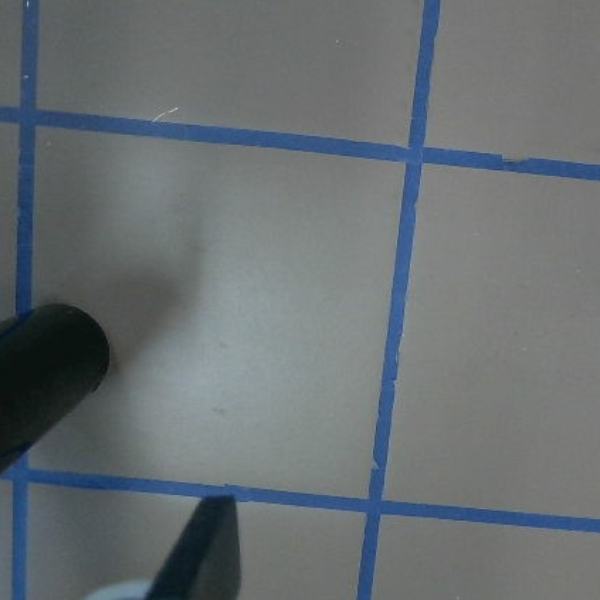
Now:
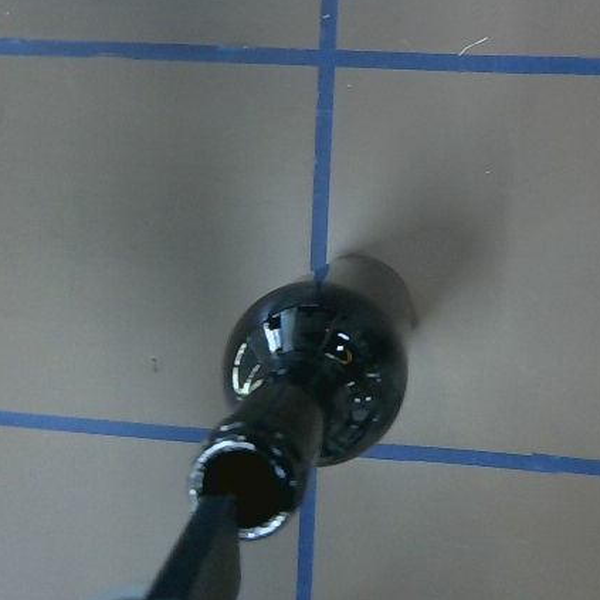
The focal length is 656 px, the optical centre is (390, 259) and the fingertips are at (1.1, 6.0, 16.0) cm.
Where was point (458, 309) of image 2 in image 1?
[156, 355]
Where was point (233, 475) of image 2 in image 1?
out of view
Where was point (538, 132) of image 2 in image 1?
[227, 197]
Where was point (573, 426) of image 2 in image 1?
[260, 461]
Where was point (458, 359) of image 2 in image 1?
[156, 400]
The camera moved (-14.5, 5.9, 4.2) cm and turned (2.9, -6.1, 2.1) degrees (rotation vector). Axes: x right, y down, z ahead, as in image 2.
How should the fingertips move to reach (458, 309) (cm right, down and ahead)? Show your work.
Match in image 1: (156, 355)
Lens distortion: small
Corrected for the turn = (156, 355) rotated by (-2.9, 6.1, -2.1) degrees = (235, 393)
Parallax in x = 235 - 458 = -223 px
Pixels from centre = 235 - 390 = -155 px
Depth = (focal length × move right - pixels from centre × move ahead) / parallax = (656 × (-14.5) - (-155) × 4.2) / (-223) = (-9512 - (-651)) / (-223) = -8861 / (-223) = 39.7 cm
Right of the camera = (x - centre x) × depth / focal length = (458 - 390) × 39.7 / 656 = 4.1 cm
Down from the camera = (y - centre y) × depth / focal length = (309 - 259) × 39.7 / 656 = 3.0 cm
Offset = (right, down, depth) - fingertips = (4.1, 3.0, 39.7) - (1.1, 6.0, 16.0) = (3.0, -3.0, 23.7) cm
Between the fingers? no
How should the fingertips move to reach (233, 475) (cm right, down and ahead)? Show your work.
Match in image 1: out of view, so can't triangulate
Depth ≈ 15.6 cm
Right of the camera = (x - centre x) × depth / focal length = (233 - 390) × 15.6 / 656 = -3.7 cm
Down from the camera = (y - centre y) × depth / focal length = (475 - 259) × 15.6 / 656 = 5.1 cm
Offset = (right, down, depth) - fingertips = (-3.7, 5.1, 15.6) - (1.1, 6.0, 16.0) = (-4.8, -0.9, -0.4) cm
Between the fingers? maybe
